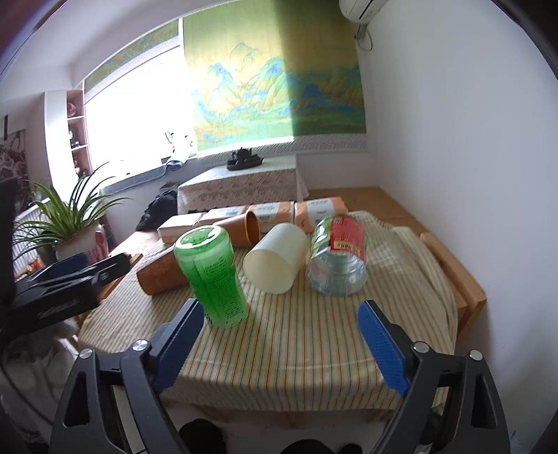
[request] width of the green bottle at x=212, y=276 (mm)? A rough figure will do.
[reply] 57 mm
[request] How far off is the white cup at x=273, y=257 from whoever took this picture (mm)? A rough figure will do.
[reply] 274 mm
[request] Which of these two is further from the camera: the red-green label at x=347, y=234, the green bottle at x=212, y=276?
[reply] the red-green label
